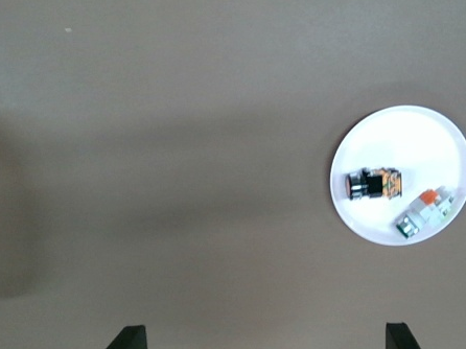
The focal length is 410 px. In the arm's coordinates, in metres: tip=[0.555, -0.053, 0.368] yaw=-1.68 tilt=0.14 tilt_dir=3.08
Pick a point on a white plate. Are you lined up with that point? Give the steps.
White plate: at (414, 140)
Going straight down, the gripper lands at: (279, 157)
Gap right in the image ≈ 0.176 m
Gap up in the image ≈ 0.020 m
Image right, in the arm's axes = (cos(yaw), sin(yaw)) = (cos(-1.68), sin(-1.68)) = (-0.109, -0.994)
Image up, in the arm's axes = (-sin(yaw), cos(yaw)) = (0.994, -0.109)
Move = gap right × image right + gap up × image up = 0.176 × (-0.109, -0.994) + 0.020 × (0.994, -0.109) = (0.001, -0.177) m
New position = tip + move = (0.555, -0.053) + (0.001, -0.177) = (0.556, -0.230) m
Length of the move = √(0.001² + (-0.177)²) = 0.177 m
Lined up (within 0.02 m)? 0.177 ≥ 0.02, so no
